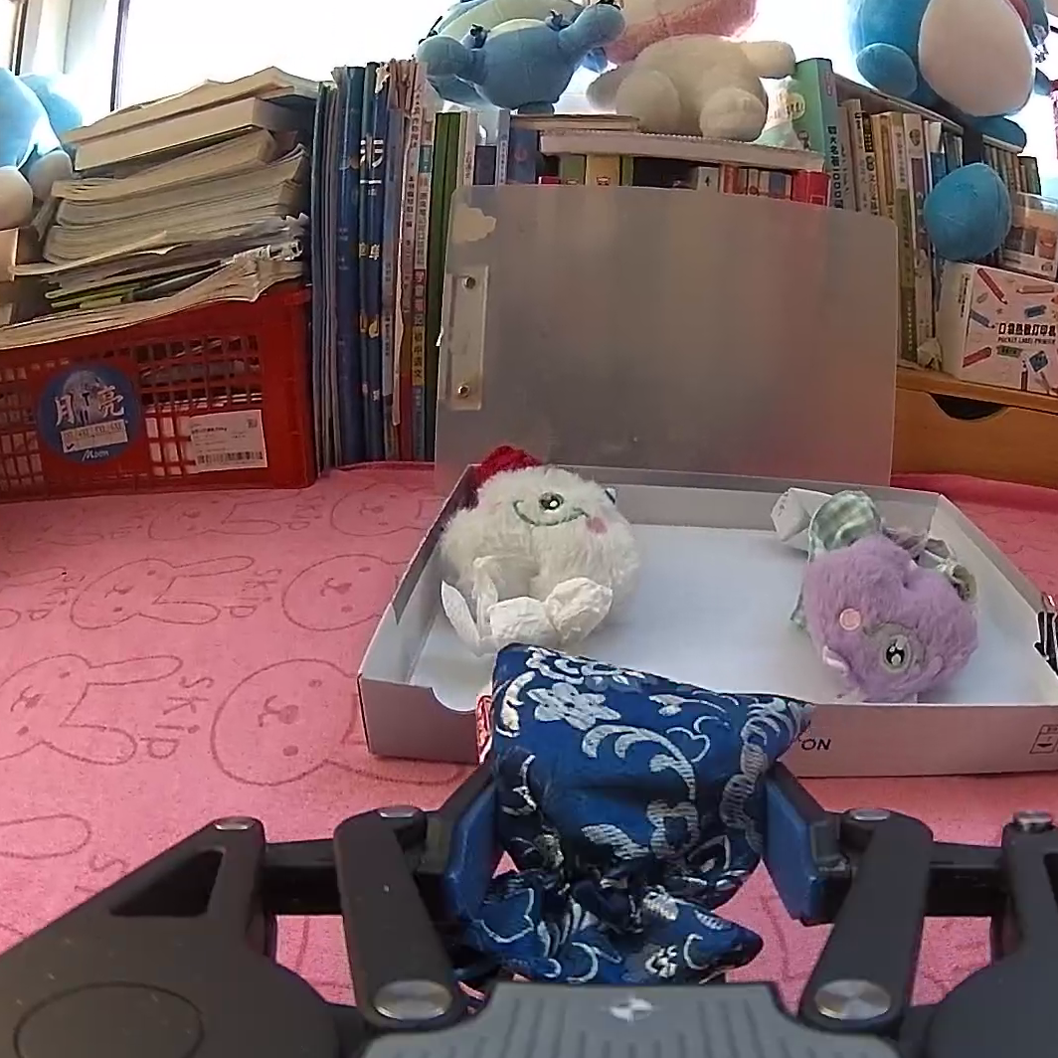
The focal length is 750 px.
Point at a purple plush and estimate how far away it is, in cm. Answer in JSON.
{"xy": [892, 623], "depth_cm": 30.1}
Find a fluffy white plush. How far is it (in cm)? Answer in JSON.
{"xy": [693, 86], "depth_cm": 47.4}
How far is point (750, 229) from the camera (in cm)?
47.5
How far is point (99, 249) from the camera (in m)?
0.378
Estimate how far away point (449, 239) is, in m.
0.457
